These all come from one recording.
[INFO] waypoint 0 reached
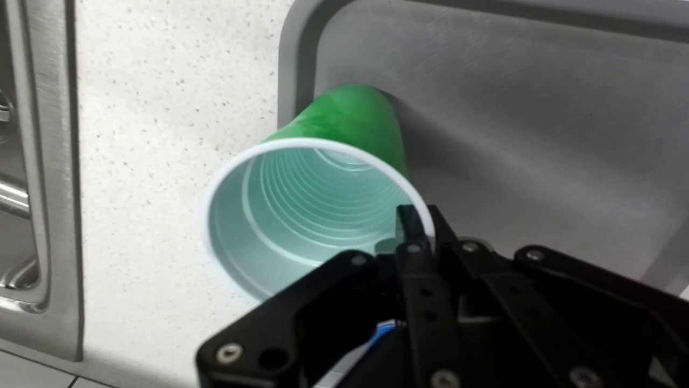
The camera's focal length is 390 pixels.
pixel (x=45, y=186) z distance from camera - 33.8cm
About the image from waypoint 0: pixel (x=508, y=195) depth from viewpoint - 28.0cm
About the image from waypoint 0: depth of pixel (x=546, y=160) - 26.2cm
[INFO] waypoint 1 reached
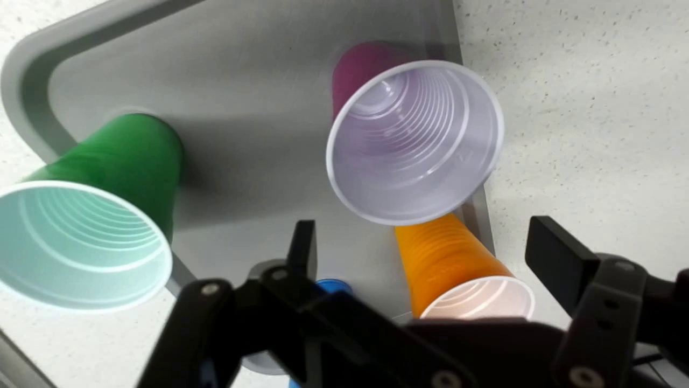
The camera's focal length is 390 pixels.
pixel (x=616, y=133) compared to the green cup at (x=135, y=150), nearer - The green cup at (x=135, y=150)
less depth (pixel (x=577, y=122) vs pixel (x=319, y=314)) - Pixel (x=319, y=314)
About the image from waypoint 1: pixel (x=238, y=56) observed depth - 27.5cm
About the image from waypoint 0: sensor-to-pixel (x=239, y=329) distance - 9.2cm
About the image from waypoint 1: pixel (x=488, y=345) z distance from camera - 8.6cm
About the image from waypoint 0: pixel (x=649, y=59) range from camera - 22.1cm
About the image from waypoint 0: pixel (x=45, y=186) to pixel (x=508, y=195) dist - 37.9cm
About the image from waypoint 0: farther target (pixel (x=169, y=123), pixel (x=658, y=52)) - Pixel (x=169, y=123)
